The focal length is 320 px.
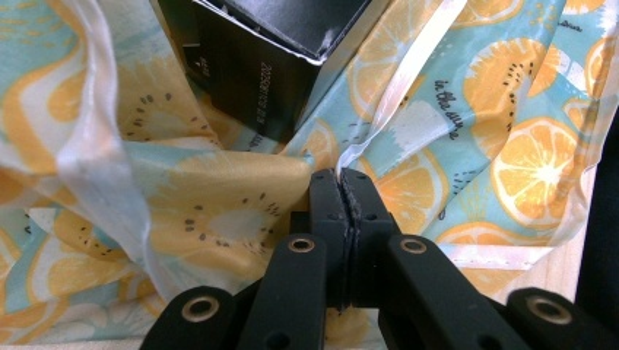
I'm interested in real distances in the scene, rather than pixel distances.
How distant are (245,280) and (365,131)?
54mm

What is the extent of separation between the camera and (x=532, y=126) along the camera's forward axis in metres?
0.138

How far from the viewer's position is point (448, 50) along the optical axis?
0.402ft

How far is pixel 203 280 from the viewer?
80 millimetres

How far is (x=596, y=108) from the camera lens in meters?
0.142

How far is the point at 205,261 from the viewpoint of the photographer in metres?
0.080

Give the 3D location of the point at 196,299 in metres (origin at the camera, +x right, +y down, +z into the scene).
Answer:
(-0.020, 0.022, 0.056)

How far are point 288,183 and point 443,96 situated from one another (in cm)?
7.5

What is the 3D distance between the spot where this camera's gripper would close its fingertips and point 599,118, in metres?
0.126

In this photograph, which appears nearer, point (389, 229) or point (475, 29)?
point (389, 229)

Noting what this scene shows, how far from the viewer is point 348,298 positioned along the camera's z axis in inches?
3.08

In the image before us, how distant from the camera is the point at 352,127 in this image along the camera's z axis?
0.093 metres

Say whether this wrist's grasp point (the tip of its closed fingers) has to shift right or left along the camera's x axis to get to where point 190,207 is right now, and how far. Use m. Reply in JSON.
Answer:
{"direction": "left", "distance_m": 0.038}

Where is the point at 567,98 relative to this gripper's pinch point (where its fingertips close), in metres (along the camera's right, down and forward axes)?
(0.108, -0.043, 0.030)

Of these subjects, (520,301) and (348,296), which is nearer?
(520,301)

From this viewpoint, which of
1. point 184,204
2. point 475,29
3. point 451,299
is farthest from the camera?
point 475,29

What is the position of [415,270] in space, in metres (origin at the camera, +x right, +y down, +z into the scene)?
(0.020, 0.018, 0.060)

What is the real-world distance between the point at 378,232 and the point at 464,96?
7.7 cm

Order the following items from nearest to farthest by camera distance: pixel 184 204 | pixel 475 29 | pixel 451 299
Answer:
pixel 451 299, pixel 184 204, pixel 475 29

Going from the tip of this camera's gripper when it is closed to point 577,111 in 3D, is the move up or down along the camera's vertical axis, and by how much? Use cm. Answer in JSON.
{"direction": "up", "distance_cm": 3.6}

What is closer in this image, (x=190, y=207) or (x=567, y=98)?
(x=190, y=207)

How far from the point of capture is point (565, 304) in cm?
5.4

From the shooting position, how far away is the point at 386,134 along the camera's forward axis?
0.328 ft

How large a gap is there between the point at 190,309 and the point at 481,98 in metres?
0.120

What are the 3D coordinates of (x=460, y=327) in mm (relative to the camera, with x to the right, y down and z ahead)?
(22, 22, 46)
